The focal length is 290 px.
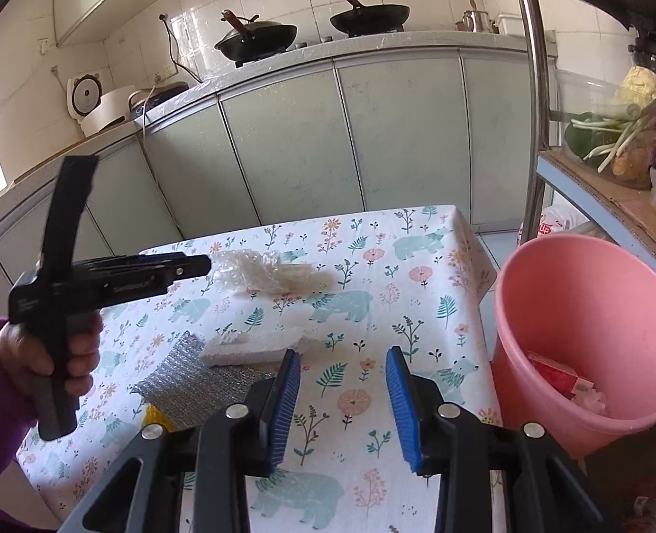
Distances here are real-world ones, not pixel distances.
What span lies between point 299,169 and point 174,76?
1.062m

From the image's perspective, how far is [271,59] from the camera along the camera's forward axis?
72.3 cm

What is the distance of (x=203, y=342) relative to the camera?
0.259 m

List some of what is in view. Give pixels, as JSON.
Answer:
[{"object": "pink bucket", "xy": [593, 320]}]

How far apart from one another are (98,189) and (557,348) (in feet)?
3.911

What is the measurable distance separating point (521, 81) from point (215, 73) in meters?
1.392

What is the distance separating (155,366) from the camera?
251mm

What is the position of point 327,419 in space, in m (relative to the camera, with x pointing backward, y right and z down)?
(-0.177, -0.001, 0.102)

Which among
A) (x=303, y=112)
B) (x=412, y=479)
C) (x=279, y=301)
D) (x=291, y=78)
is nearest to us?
(x=412, y=479)

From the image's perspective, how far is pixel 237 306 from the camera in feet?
0.972

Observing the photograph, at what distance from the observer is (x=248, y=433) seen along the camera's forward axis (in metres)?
0.072

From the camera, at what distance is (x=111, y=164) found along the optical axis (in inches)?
29.86

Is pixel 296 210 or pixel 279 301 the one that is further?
pixel 296 210

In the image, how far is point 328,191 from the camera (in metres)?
1.002

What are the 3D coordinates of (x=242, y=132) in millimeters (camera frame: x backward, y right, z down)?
(-886, -291, -454)

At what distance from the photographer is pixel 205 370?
222 millimetres

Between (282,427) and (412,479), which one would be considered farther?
(412,479)

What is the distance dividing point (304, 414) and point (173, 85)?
1.341 m
